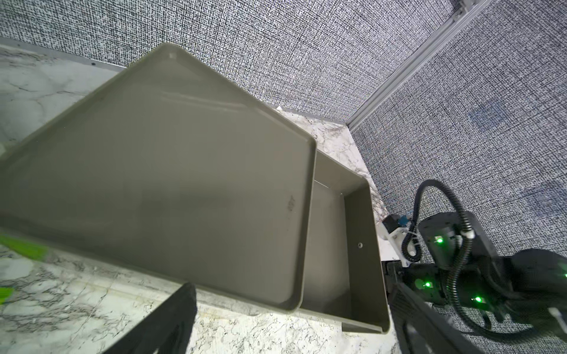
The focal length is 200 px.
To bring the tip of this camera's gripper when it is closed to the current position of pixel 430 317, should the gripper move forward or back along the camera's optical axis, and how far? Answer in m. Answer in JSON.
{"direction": "back", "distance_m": 0.025}

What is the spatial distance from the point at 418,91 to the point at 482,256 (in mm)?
604

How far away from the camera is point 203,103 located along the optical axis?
0.200 meters

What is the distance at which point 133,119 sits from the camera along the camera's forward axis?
0.157 m

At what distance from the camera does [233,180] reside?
18.2 cm

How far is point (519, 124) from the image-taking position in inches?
19.85

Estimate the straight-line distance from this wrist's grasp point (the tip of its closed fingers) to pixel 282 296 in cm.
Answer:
7.6

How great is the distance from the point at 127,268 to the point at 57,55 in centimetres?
45.8

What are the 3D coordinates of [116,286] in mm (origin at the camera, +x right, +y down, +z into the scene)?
(-221, 131, 256)

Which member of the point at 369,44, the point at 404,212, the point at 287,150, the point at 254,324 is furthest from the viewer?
the point at 404,212

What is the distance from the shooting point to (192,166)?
167mm

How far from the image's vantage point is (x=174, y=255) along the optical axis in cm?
13.5

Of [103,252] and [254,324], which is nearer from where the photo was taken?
[103,252]

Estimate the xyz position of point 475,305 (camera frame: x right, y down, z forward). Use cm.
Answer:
(24.3, 15.4, 25.5)

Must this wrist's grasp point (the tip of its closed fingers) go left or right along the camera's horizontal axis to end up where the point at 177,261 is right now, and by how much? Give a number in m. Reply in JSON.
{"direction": "left", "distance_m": 0.074}

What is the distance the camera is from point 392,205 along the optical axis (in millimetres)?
747

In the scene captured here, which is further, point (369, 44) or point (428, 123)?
point (428, 123)

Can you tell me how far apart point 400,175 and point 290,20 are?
0.588 metres

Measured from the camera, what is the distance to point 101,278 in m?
0.251

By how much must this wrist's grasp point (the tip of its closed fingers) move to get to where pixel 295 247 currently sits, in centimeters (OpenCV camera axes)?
(0.8, 1.0, 9.0)

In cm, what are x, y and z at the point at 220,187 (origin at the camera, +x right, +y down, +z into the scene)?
(-5.8, 0.8, 17.2)

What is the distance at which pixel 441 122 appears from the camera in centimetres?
63.0

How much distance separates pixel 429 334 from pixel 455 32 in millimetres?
845

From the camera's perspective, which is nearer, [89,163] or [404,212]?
[89,163]

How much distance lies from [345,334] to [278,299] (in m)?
0.342

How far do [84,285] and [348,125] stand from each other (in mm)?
889

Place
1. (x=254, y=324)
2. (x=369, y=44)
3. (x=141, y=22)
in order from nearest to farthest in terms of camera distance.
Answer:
(x=254, y=324) < (x=141, y=22) < (x=369, y=44)
